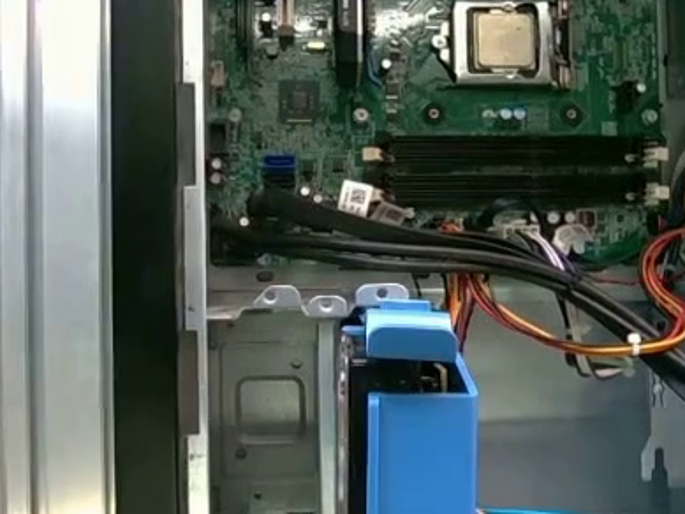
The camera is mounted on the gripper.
the blue carrier near (416, 433) distance from lens:
11.9 centimeters
3D dist the blue carrier near (416, 433) to the spot at (508, 391):
27.9 centimeters
closest between the spot at (645, 374) and the spot at (155, 337):
the spot at (155, 337)
the spot at (85, 80) observed depth:
38.2 centimeters
measured depth of the spot at (508, 391):
38.3 centimeters
the spot at (573, 426) distance from lens:
38.4 centimeters
range to the spot at (236, 102):
36.7 centimeters
